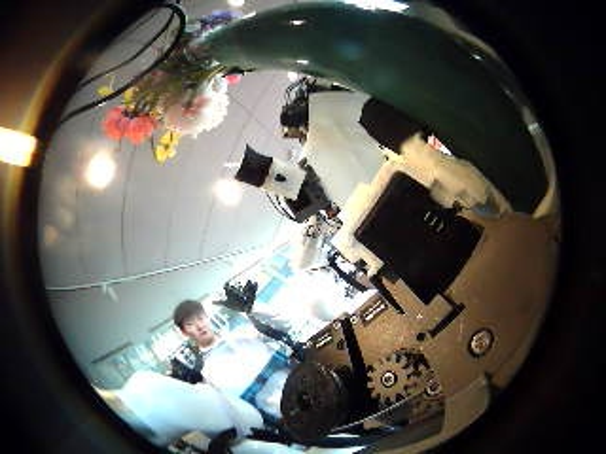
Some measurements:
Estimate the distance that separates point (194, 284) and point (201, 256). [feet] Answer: around 1.6 ft
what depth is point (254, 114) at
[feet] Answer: around 5.1 ft
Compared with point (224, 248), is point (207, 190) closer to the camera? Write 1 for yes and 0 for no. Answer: 1
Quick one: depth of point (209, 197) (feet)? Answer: around 5.0 ft
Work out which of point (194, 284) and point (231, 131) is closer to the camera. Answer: point (231, 131)
